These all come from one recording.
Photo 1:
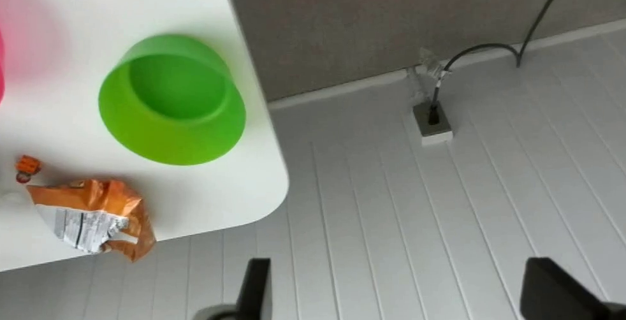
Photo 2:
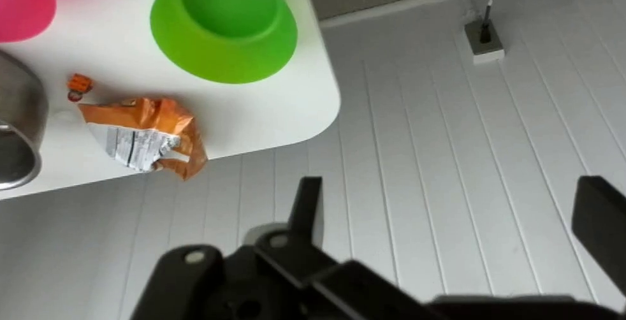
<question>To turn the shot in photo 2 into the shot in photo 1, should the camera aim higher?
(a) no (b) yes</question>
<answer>b</answer>
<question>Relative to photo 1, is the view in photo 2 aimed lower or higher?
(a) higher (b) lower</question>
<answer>b</answer>
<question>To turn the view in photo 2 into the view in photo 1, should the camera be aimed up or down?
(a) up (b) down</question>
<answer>a</answer>
